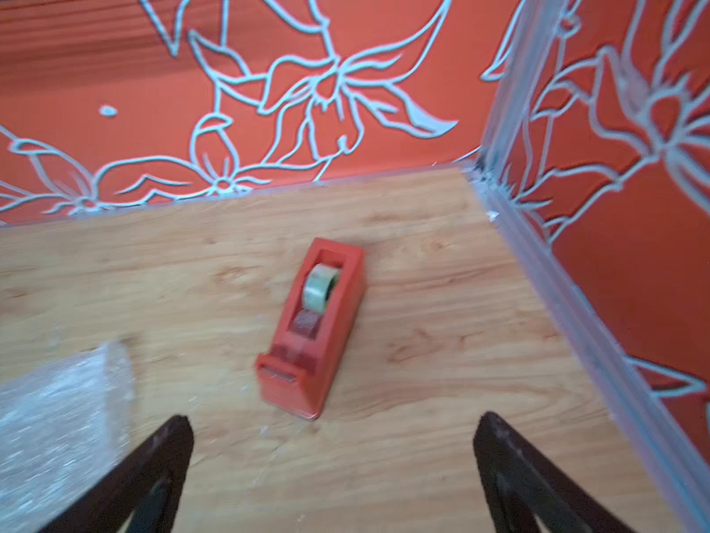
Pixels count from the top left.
| the red tape dispenser @ (314, 322) depth (from camera) | 27.1cm |
| larger camera distance pixel (105, 125) or pixel (500, 200) | pixel (500, 200) |
| distance the red tape dispenser @ (314, 322) to pixel (171, 274) | 23.8cm |
| pixel (316, 364) depth estimate | 25.1cm |
| viewer distance to pixel (388, 395) | 28.5cm |
| pixel (263, 191)-pixel (171, 274) closer to camera | pixel (171, 274) |
| range pixel (388, 395) to pixel (140, 210) | 46.4cm |
| depth of pixel (140, 210) | 46.2cm |
